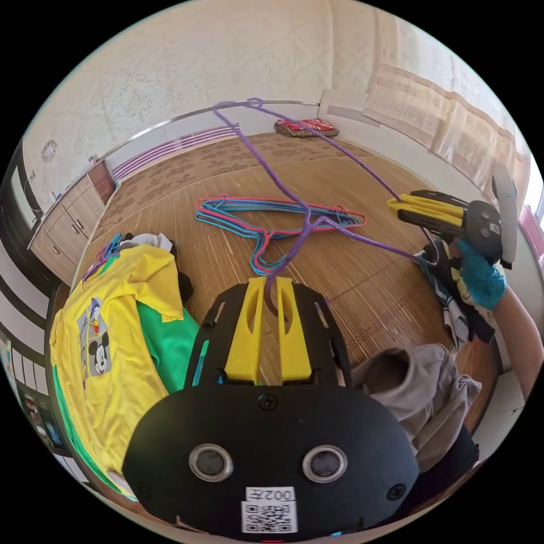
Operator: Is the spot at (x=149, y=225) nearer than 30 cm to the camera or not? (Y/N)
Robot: N.
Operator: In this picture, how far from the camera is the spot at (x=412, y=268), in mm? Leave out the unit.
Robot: 343
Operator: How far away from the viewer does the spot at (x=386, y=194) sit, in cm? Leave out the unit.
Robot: 56.0
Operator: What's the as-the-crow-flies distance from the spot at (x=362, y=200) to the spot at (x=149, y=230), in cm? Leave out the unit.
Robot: 78.9
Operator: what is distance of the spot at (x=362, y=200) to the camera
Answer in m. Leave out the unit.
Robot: 0.516
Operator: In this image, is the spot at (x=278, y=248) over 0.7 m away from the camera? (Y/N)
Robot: N.
